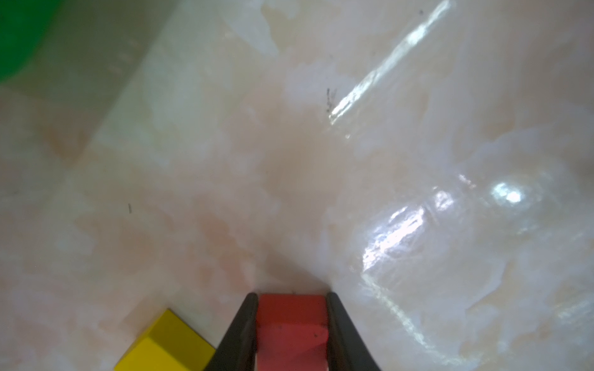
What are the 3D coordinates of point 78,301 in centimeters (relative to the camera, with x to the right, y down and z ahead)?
(-11.3, 5.6, 10.7)

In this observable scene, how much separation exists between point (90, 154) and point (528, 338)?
0.668ft

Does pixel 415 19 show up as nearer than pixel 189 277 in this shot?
Yes

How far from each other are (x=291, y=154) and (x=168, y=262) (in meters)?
0.07

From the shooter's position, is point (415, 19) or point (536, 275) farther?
point (536, 275)

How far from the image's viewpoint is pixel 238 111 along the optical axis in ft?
0.25

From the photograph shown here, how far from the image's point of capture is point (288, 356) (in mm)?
88

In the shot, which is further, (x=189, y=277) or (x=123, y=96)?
(x=189, y=277)

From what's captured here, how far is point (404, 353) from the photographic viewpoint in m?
0.10

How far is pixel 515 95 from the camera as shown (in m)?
0.07

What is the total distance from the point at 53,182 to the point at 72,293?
0.183 ft

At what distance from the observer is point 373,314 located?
0.325ft

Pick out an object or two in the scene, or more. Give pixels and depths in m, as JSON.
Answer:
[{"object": "red block", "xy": [291, 337], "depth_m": 0.086}]

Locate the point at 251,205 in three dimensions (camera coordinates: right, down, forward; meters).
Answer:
(-0.019, 0.007, 0.087)

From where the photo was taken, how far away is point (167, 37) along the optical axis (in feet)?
0.24

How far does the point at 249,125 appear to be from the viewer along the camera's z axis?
0.08 m

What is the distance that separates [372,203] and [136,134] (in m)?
0.10

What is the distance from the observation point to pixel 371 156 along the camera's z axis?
80 mm
